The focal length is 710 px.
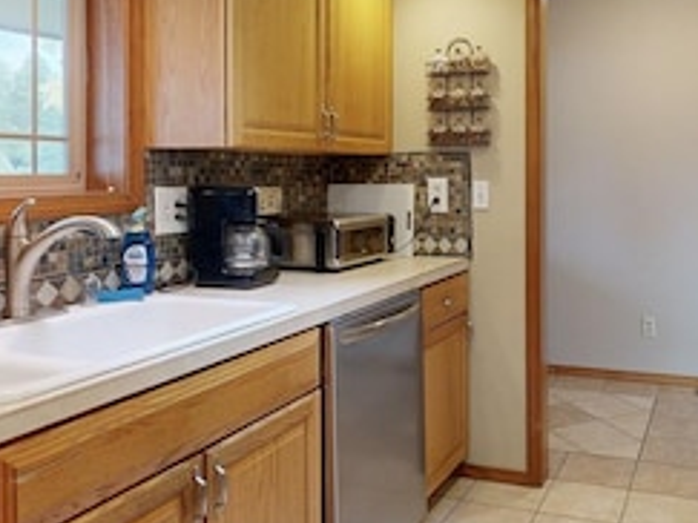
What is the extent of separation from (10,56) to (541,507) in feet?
7.33

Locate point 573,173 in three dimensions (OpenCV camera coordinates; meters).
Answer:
(1.29, -0.50, 3.87)

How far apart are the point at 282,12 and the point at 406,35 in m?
0.77

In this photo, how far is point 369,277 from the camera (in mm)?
2375

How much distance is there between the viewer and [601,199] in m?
3.81

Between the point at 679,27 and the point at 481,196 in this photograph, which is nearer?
the point at 481,196

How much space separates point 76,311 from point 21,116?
0.55 metres

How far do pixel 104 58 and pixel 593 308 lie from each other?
288 cm

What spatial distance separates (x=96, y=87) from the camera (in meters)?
2.19

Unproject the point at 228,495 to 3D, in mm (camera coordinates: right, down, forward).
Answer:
(-228, 478, 1646)

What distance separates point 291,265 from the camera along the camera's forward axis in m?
2.60

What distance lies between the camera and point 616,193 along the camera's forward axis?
377 cm

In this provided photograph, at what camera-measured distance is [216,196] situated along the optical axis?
7.59 feet

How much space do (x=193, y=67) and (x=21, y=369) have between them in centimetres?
94

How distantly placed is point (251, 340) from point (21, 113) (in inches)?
37.6

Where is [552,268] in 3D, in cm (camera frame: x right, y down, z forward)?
(121, 4, 404)

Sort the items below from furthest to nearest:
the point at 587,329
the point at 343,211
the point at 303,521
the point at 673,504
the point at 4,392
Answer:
the point at 587,329
the point at 343,211
the point at 673,504
the point at 303,521
the point at 4,392

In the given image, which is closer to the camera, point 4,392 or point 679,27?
point 4,392

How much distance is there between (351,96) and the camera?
8.65 feet

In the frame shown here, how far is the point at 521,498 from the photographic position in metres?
2.73

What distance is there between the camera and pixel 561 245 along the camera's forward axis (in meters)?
3.97

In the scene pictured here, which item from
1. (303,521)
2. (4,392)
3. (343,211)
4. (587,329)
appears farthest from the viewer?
(587,329)

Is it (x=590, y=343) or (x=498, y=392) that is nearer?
(x=498, y=392)
